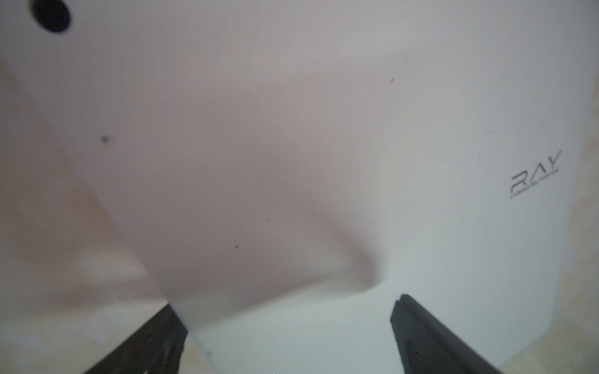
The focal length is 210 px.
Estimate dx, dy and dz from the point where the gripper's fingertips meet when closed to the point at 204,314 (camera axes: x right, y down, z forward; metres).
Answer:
(-0.037, 0.001, -0.003)

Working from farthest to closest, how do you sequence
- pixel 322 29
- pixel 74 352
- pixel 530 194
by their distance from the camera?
pixel 530 194
pixel 74 352
pixel 322 29

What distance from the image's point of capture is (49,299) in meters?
0.09

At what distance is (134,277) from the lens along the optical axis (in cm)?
9.4

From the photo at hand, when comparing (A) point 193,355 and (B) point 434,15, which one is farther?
(A) point 193,355

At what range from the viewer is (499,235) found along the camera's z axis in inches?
4.83

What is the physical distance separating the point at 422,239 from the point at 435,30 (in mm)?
87

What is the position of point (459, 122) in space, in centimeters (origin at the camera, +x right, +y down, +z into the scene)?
(7.5, -2.7, 9.4)

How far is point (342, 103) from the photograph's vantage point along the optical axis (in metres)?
0.08

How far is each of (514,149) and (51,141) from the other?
0.20 metres

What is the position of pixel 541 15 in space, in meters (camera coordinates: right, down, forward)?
(0.104, -0.067, 0.088)

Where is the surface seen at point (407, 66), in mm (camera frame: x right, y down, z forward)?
(45, -44, 82)

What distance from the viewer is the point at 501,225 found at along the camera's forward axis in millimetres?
121

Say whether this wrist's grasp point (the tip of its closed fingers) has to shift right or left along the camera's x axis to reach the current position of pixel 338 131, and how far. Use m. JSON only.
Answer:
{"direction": "right", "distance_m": 0.019}

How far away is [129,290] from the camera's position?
0.312 ft

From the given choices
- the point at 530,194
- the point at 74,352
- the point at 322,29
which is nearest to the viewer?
the point at 322,29

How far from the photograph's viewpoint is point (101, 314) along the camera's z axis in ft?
0.31

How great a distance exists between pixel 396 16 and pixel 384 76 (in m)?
0.02

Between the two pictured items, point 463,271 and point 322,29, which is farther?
point 463,271

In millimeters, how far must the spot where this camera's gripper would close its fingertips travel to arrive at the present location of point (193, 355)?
66

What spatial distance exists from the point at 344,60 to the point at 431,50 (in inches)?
1.46

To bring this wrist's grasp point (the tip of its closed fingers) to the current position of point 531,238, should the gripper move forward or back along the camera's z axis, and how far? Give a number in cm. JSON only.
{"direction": "forward", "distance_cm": 3.6}

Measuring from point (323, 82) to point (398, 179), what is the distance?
52mm

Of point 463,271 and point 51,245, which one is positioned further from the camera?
point 463,271

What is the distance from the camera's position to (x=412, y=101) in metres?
0.09

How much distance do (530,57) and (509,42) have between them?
1.6 cm

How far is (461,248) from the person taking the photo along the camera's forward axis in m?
0.12
